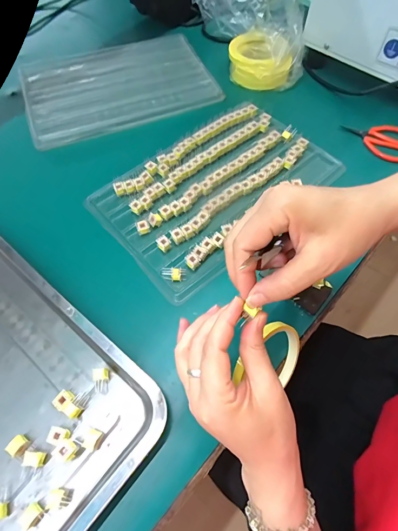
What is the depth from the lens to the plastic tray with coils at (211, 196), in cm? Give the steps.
Opposite edges: (130, 255), (291, 125)
True size across the view ≈ 29.6 cm
Size in pixels = √((291 - 130)² + (255 - 125)²) = 207 px
Focal length ≈ 310 px
Depth = focal length × true size / size in pixels = 310 × 29.6 / 207 = 44.3 cm
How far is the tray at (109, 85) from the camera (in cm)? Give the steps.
Opposite edges: (25, 111), (205, 66)
True size across the view ≈ 33.4 cm
Size in pixels = √((205 - 25)² + (111 - 66)²) = 186 px
Depth = focal length × true size / size in pixels = 310 × 33.4 / 186 = 55.7 cm
